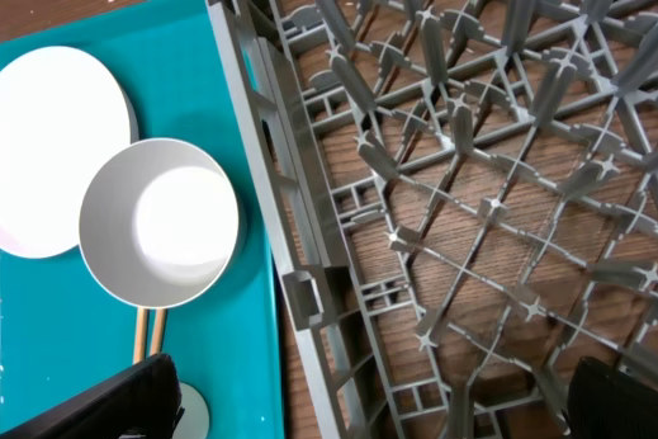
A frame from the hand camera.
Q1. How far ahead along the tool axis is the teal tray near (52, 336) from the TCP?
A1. 0.22 meters

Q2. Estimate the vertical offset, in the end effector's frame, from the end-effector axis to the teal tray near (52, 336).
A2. 0.17 meters down

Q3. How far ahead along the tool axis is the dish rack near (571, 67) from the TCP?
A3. 0.13 meters

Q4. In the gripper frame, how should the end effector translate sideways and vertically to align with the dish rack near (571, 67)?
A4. 0.09 meters to the right and 0.06 meters up

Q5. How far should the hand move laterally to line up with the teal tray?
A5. 0.29 meters to the left

